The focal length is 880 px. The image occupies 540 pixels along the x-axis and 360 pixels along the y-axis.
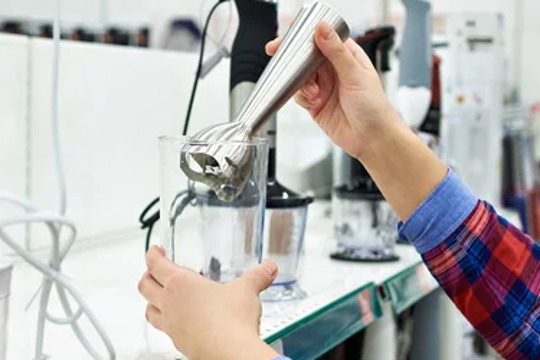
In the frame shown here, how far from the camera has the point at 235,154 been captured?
83 cm

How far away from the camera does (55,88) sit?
2.28ft

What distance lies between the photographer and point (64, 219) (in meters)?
0.63

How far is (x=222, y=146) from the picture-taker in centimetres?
83

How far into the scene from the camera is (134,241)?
1470mm

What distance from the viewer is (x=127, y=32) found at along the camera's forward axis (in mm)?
2550

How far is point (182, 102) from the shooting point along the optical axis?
1.64 meters

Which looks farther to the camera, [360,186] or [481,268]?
[360,186]

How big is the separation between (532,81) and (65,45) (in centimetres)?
259

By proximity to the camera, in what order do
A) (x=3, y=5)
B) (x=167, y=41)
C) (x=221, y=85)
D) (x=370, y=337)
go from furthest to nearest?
(x=3, y=5), (x=167, y=41), (x=221, y=85), (x=370, y=337)

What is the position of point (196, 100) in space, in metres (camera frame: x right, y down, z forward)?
(-0.14, -0.15, 1.68)

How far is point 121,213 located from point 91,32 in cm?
123

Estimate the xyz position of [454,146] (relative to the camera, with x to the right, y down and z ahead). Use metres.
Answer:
(0.42, -0.08, 2.02)

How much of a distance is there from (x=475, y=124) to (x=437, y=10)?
1.66 meters

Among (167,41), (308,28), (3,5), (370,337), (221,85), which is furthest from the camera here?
(3,5)

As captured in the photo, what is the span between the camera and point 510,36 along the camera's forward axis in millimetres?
3545

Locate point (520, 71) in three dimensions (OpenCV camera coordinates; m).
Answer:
(0.99, -0.43, 3.56)

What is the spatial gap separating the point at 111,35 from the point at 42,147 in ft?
3.84

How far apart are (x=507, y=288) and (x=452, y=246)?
80 millimetres

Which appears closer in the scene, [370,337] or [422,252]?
[422,252]

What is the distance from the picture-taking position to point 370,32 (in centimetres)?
144

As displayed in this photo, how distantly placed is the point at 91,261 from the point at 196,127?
470 millimetres
